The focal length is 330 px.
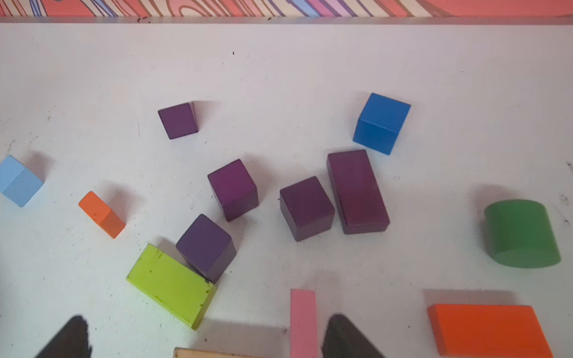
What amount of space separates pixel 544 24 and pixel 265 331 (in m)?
0.394

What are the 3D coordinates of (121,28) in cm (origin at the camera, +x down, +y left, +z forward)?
(-19.3, 22.6, 39.9)

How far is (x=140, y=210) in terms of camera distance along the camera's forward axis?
0.275 metres

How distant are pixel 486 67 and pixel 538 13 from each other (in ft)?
0.367

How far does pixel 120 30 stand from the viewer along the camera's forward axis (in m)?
0.398

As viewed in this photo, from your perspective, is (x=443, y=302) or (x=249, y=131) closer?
(x=443, y=302)

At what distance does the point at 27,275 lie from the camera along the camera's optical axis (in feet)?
0.795

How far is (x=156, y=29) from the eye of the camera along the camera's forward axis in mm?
396

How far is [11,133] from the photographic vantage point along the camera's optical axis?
31.4 centimetres

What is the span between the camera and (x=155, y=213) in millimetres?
274

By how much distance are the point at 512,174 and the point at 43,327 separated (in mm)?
371

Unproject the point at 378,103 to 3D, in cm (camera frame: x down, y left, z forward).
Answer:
(-5.9, -7.1, 29.1)

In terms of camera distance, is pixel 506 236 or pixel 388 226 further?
pixel 388 226

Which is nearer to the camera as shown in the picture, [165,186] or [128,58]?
[165,186]

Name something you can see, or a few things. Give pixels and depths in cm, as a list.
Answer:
- pink slab (304, 354): 20.6 cm
- cube (206, 245): 23.1 cm
- lime-green block (170, 283): 23.2 cm

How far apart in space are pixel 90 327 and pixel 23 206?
13.9 centimetres

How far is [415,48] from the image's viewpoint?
36.4 centimetres

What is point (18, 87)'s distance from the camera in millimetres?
349
